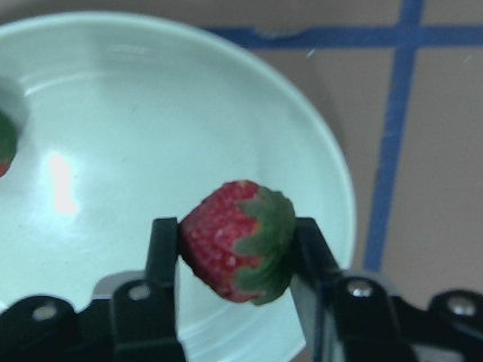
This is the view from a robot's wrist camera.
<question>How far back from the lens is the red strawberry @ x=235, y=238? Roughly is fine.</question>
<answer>5 inches.</answer>
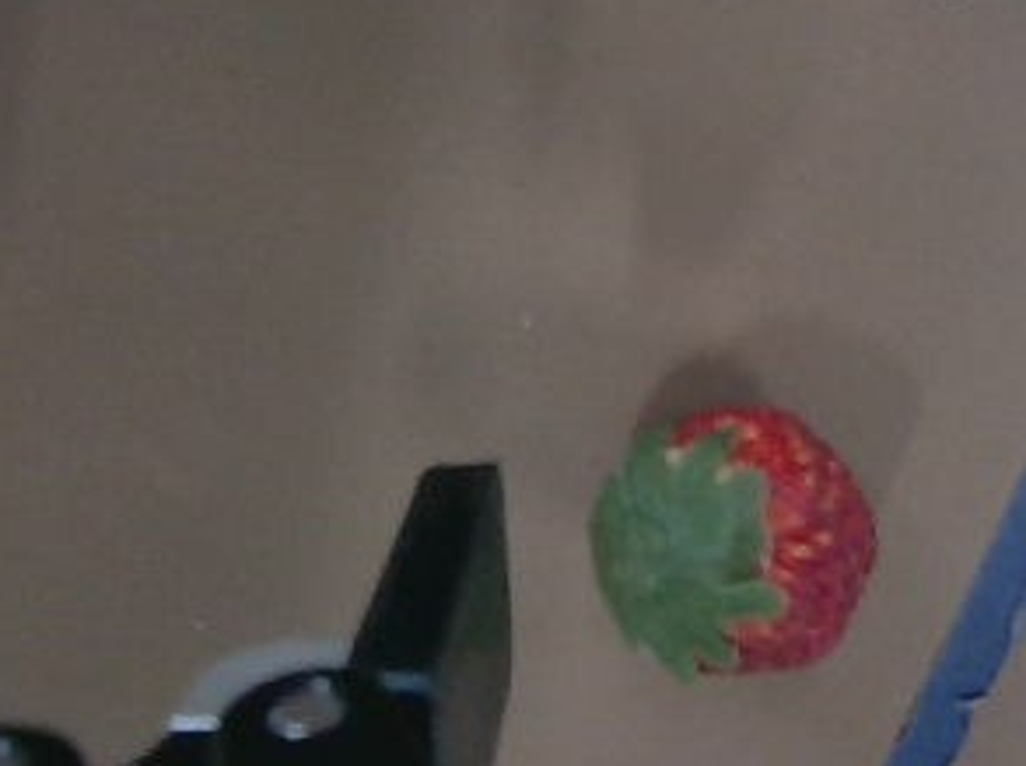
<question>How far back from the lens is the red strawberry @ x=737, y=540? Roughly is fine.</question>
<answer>7 inches.</answer>
